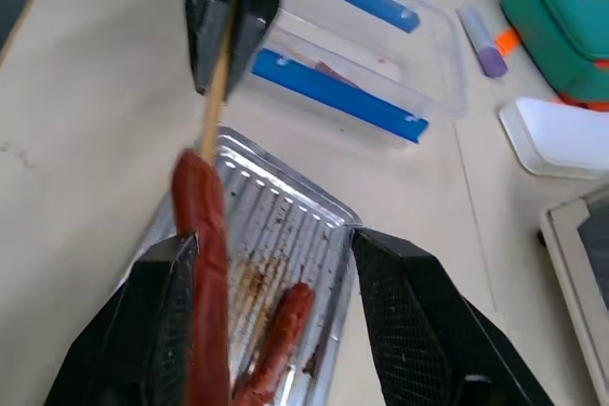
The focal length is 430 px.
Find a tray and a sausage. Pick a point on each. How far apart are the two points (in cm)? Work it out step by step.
Tray: at (290, 230), depth ≈ 30.1 cm
Sausage: at (256, 392), depth ≈ 23.4 cm
Difference across the image ≈ 8.9 cm
Depth difference = 30.1 − 23.4 = 6.7 cm
Total distance = √(difference across the image² + depth difference²) = √(8.9² + 6.7²) = 11.1 cm
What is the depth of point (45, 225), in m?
0.236
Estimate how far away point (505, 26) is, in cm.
61.5
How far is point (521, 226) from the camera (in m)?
0.416
